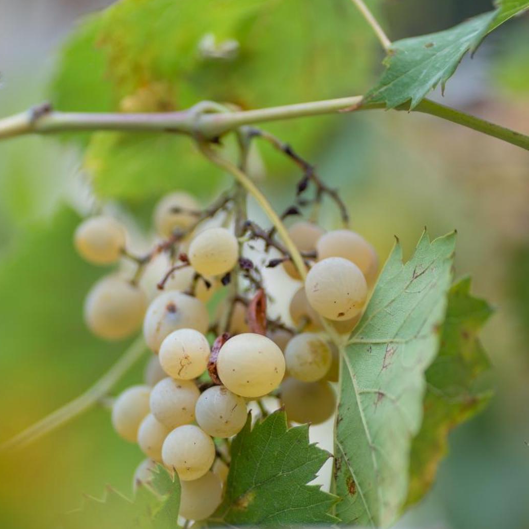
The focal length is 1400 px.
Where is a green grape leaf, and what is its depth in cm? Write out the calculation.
Position in the image: (388, 382)
Edge pixels: (356, 522), (425, 233)
Apparent size = sqrt((425 - 356)^2 + (522 - 233)^2) = 297 px
Physical size: about 6.5 cm
Depth = focal length * physical size / apparent size = 1400 * 6.5 / 297 = 30.6 cm
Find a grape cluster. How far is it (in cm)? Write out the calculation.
Position in the image: (221, 333)
Edge pixels: (136, 482), (298, 220)
Apparent size = sqrt((298 - 136)^2 + (482 - 220)^2) = 308 px
Physical size: about 7.6 cm
Depth = focal length * physical size / apparent size = 1400 * 7.6 / 308 = 34.5 cm
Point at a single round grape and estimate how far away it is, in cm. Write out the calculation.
Position in the image: (251, 364)
Edge pixels: (218, 355), (283, 373)
Apparent size = sqrt((283 - 218)^2 + (373 - 355)^2) = 67 px
Physical size: about 1.5 cm
Depth = focal length * physical size / apparent size = 1400 * 1.5 / 67 = 31.3 cm
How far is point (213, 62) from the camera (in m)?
0.439
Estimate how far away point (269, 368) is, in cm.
31.5
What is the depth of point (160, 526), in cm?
31.2
